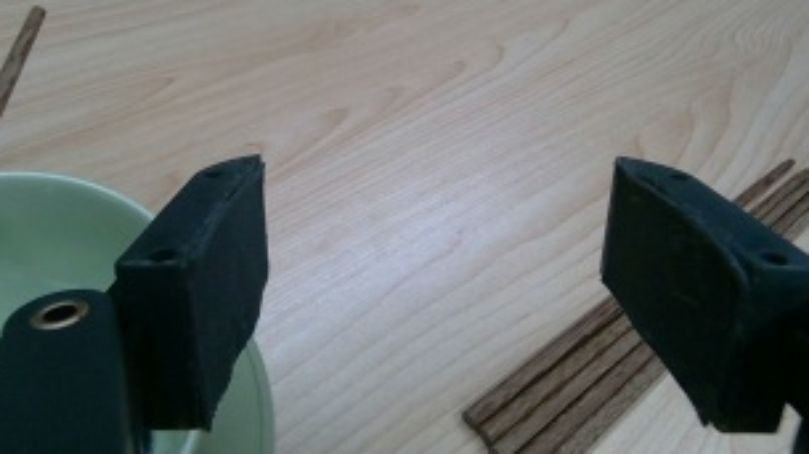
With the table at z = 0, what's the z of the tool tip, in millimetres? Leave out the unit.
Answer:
123
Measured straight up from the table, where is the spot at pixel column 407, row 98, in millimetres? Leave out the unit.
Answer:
0
